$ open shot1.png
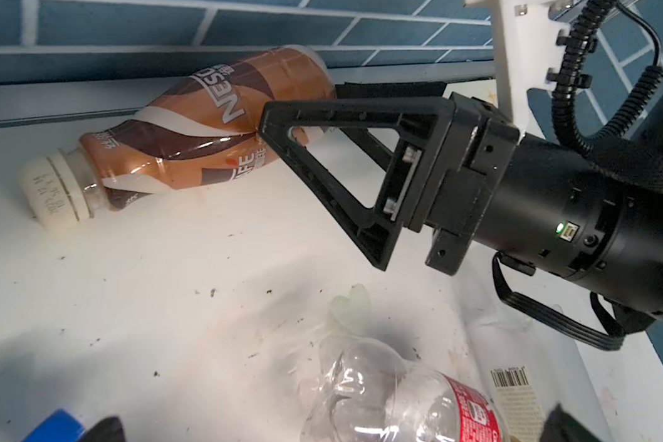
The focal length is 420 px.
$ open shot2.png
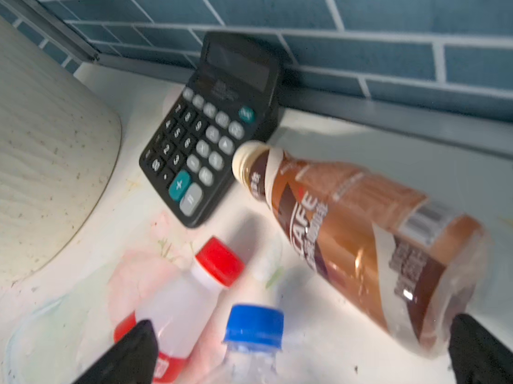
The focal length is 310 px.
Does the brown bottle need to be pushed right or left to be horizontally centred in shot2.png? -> left
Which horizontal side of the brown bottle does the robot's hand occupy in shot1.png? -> right
